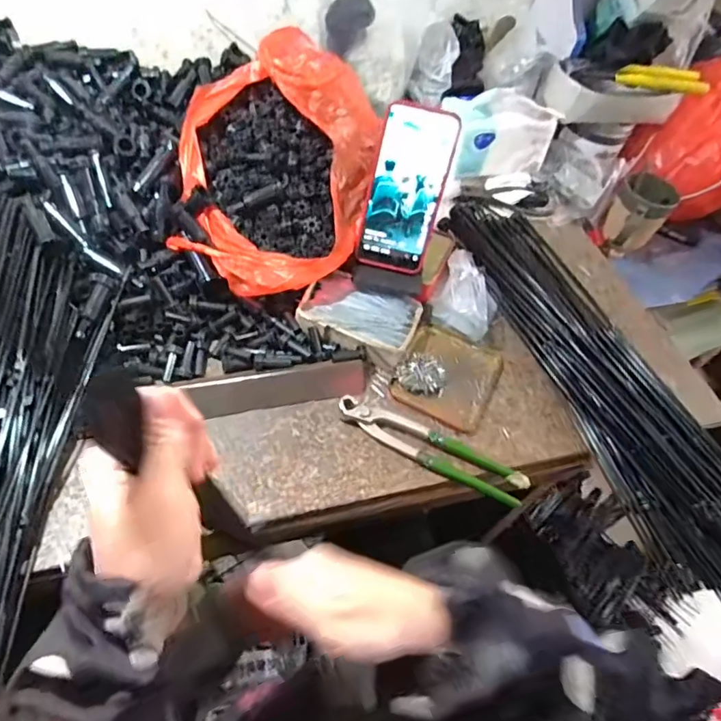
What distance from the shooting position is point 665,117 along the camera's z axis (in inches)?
33.43

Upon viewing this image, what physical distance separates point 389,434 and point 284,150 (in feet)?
1.128

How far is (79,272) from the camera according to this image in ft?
1.735

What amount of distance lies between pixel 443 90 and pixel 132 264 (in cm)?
51.5

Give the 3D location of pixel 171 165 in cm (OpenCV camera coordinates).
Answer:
(-21.4, -21.8, 57.9)

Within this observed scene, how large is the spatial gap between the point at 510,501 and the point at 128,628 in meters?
0.377

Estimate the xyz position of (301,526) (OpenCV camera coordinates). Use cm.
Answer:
(-5.4, 15.2, 46.3)

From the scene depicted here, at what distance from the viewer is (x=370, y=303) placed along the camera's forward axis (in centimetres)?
59.5

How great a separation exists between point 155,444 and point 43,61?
0.656 metres

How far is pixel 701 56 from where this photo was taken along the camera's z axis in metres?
0.890

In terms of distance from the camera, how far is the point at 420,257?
59.4 cm

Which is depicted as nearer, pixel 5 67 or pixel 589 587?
pixel 5 67

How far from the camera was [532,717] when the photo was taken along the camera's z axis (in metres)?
0.287

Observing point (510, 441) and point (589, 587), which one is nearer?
point (510, 441)

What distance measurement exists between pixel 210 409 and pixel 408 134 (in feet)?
1.463

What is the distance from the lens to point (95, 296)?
499mm

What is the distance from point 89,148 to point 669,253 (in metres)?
0.874

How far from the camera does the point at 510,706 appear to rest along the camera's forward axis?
29.1cm

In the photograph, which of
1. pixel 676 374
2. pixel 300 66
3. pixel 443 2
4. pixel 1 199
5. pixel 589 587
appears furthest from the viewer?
pixel 589 587

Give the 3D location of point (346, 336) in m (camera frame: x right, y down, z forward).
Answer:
(-0.016, -0.025, 0.569)

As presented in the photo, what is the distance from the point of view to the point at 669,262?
0.864 metres

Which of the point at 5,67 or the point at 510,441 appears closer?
the point at 510,441

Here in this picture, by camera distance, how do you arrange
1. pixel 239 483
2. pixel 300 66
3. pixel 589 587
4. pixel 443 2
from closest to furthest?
pixel 239 483, pixel 300 66, pixel 443 2, pixel 589 587
